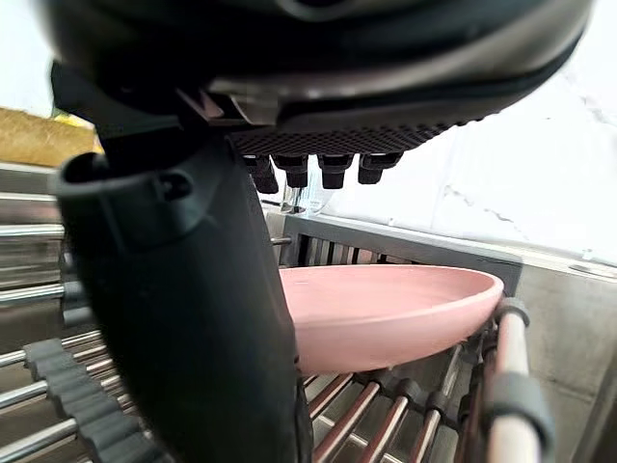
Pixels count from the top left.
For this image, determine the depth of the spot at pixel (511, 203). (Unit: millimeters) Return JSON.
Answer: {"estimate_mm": 336}
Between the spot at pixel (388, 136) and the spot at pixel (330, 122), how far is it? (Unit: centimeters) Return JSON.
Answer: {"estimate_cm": 2.0}
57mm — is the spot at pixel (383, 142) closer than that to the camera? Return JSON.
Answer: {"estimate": false}
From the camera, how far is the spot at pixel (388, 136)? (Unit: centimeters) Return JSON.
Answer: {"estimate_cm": 7.4}
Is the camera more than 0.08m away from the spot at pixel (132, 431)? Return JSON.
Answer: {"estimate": true}
